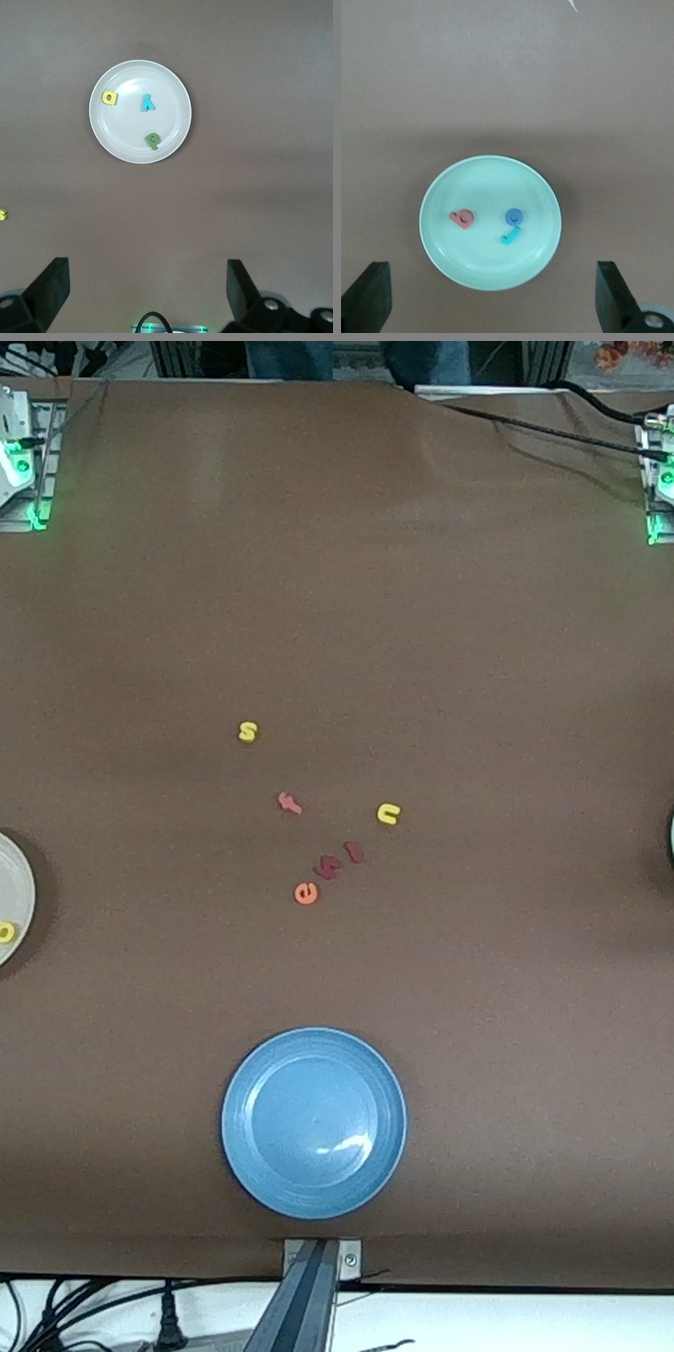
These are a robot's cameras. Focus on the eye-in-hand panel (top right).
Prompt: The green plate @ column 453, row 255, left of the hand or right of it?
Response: Left

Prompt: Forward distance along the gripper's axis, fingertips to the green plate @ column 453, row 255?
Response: ~356 mm

